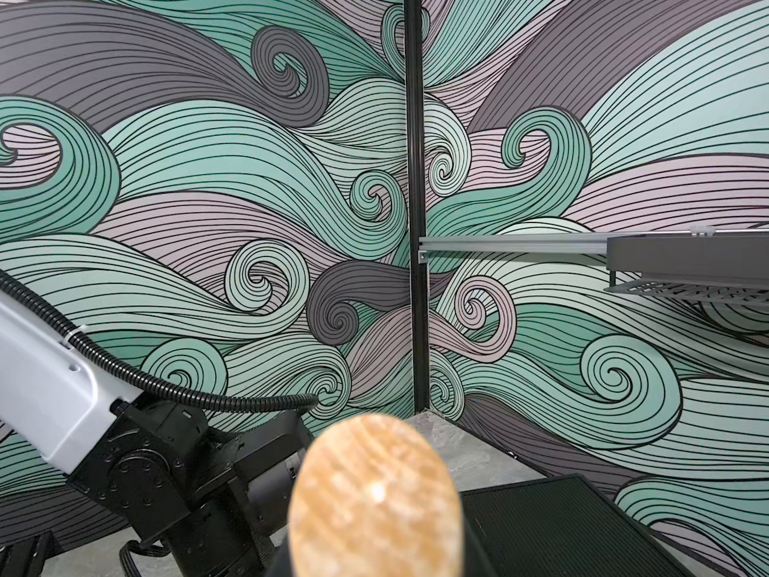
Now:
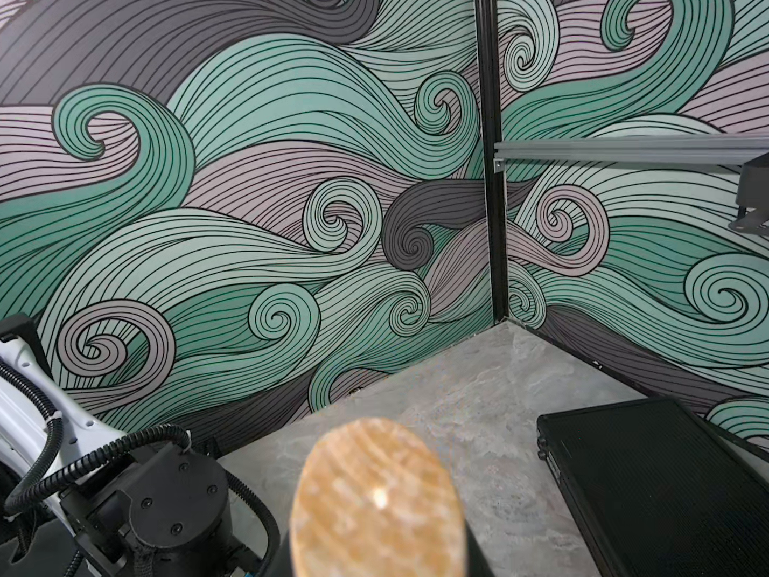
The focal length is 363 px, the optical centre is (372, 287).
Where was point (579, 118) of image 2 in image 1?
[488, 219]
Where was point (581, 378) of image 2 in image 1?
[497, 466]
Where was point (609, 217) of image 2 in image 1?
[516, 305]
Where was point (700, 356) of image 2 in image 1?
[600, 438]
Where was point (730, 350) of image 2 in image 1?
[623, 429]
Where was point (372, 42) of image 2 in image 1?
[317, 132]
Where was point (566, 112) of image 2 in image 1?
[477, 214]
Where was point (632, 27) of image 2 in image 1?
[524, 151]
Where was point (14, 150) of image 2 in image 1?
out of view
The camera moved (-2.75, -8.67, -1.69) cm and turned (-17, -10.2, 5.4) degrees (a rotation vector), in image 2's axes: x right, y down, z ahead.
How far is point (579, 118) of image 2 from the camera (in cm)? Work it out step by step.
Same point in image 1: (488, 219)
Lens distortion: small, but non-square pixels can throw off triangulation
Depth by eye: about 64.6 cm
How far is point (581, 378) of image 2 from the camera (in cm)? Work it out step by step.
Same point in image 1: (497, 466)
Lens distortion: small, but non-square pixels can throw off triangulation
Depth by eye: about 72.3 cm
